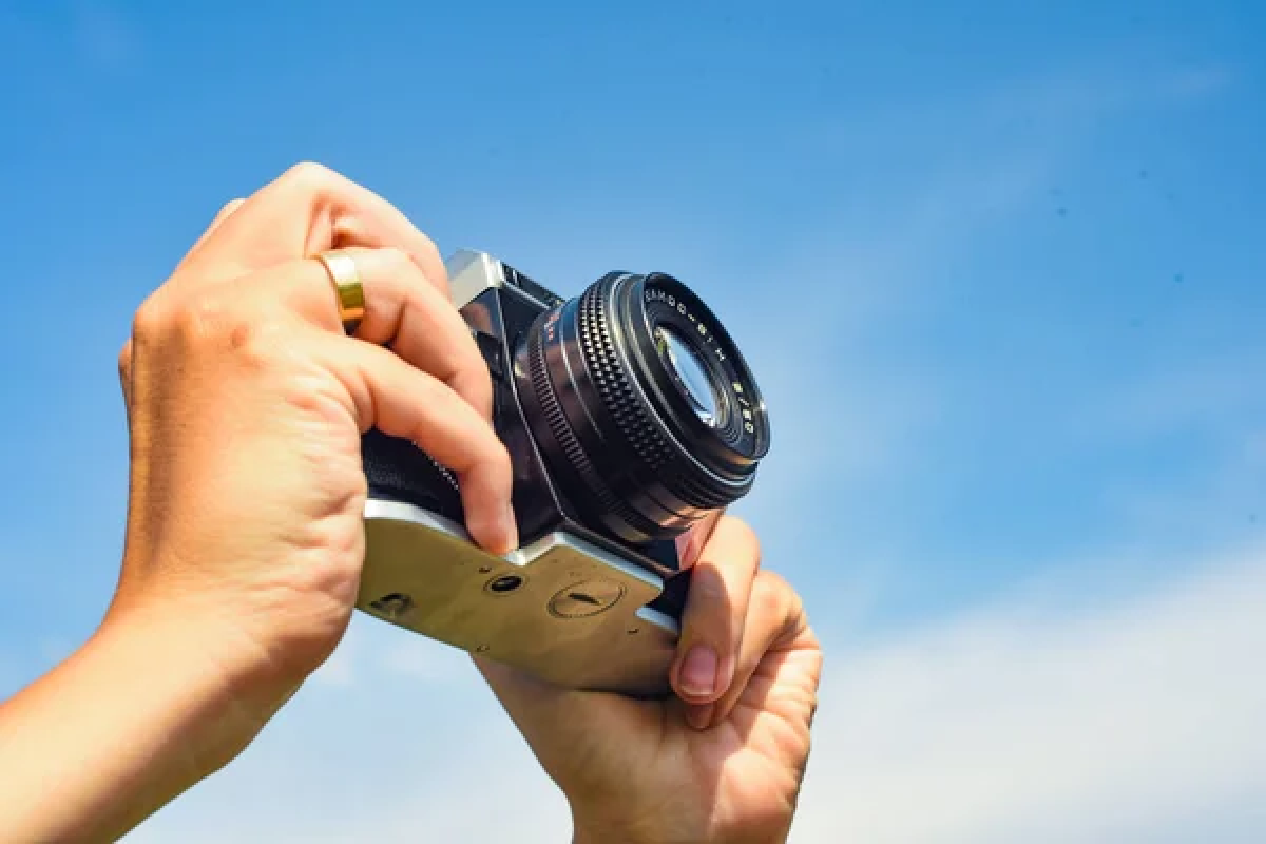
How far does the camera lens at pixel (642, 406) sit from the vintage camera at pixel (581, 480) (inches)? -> 0.9 inches
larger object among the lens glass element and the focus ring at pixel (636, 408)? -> The focus ring
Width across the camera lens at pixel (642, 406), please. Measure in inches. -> 2.5 inches
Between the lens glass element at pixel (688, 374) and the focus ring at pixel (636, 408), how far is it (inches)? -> 1.3 inches
